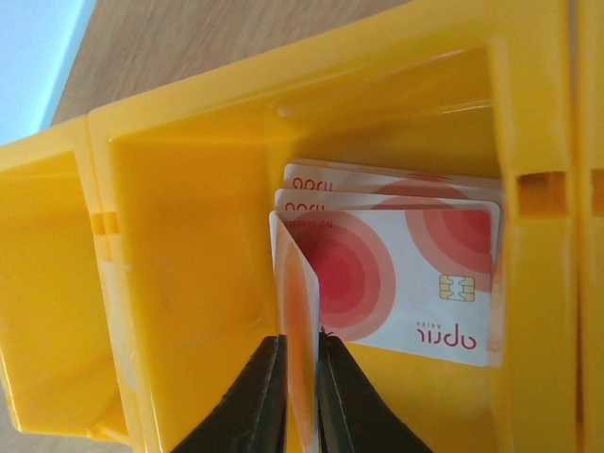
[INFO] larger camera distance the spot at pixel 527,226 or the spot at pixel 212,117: the spot at pixel 212,117
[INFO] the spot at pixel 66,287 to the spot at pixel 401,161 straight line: 0.194 meters
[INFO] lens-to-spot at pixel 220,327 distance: 0.144 meters
